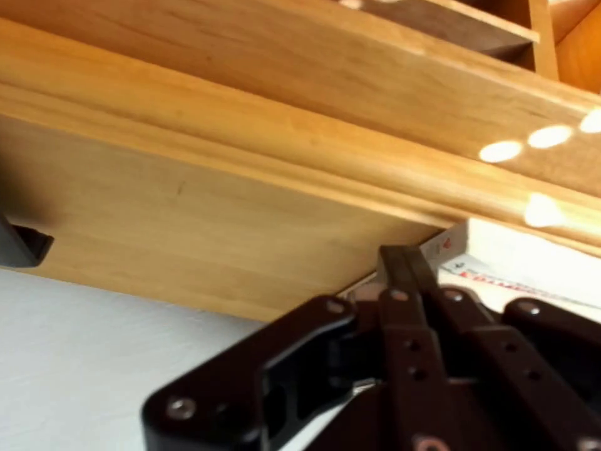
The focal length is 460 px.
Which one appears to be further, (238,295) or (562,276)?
(238,295)

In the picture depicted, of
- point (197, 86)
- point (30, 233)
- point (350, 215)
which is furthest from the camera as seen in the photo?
point (30, 233)

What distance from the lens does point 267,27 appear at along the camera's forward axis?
0.168 meters

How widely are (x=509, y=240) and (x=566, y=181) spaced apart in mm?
64

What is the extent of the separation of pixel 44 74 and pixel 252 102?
0.220ft

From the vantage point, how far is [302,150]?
0.547ft

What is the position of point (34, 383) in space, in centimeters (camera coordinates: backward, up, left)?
(-34.3, -11.6, 19.5)

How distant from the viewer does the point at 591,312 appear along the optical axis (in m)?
0.189

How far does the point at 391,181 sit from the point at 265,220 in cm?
6.0

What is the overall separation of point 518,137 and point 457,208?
47 millimetres

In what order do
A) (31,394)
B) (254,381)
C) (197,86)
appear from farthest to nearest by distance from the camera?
(31,394) > (197,86) > (254,381)

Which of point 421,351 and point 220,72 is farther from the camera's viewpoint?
point 220,72

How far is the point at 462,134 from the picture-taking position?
0.654ft

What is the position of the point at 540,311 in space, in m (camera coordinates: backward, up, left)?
(-0.115, -0.022, -0.061)

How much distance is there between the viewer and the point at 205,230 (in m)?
0.223

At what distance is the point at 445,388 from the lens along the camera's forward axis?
0.084 m

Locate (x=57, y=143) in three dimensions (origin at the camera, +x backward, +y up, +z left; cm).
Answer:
(-16.7, 2.9, 8.6)

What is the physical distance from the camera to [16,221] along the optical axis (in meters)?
0.239

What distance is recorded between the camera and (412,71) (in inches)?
7.00

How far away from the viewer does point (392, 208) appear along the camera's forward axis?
0.182 meters

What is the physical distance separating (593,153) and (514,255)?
6.9 cm

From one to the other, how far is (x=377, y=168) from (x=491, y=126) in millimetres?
61
